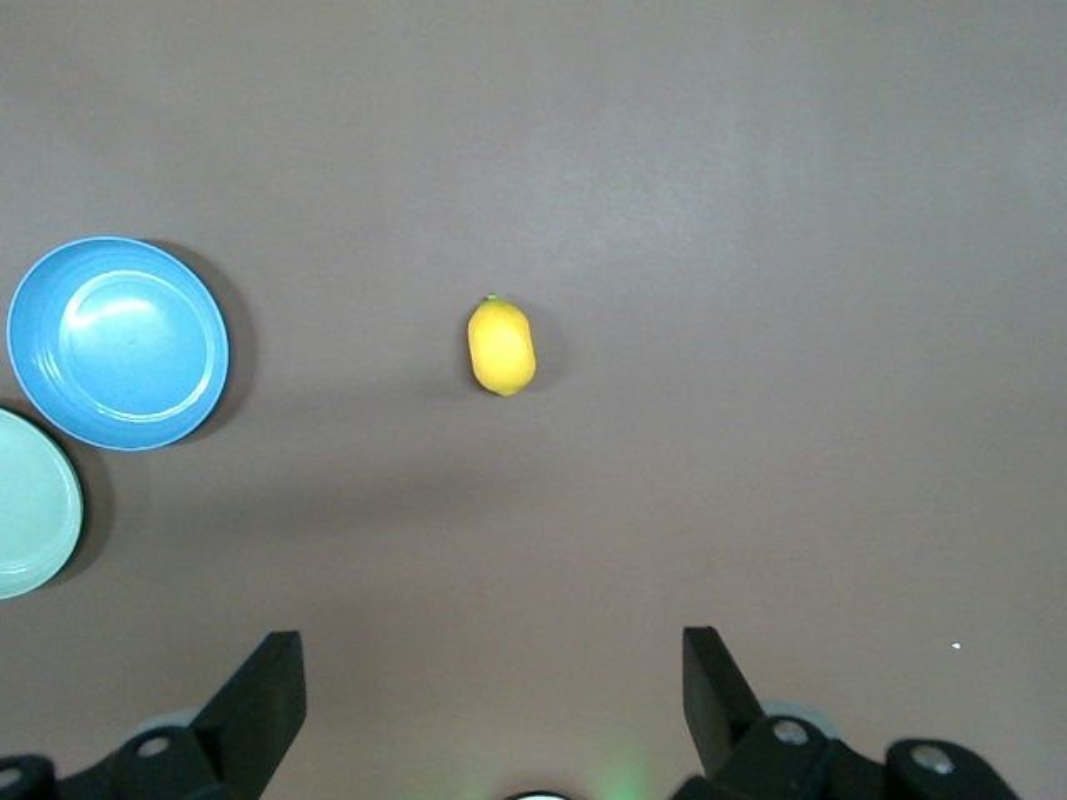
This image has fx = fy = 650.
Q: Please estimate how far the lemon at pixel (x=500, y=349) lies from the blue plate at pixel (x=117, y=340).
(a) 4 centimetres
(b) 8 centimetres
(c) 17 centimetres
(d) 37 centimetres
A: d
